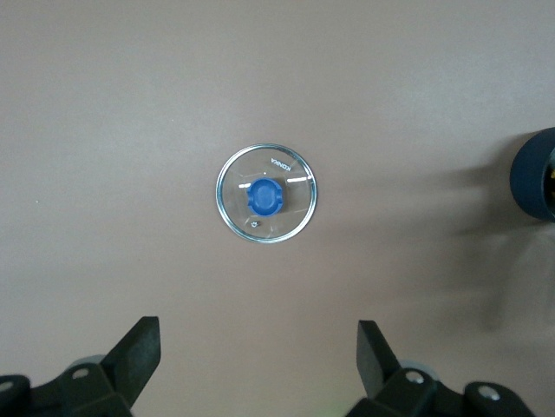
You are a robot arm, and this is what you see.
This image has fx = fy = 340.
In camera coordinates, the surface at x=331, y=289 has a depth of 24.1 in.
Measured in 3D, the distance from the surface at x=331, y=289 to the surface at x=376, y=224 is 5.6 in.
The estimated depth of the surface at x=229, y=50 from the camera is 21.6 in.
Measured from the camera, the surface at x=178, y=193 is 23.2 in away.
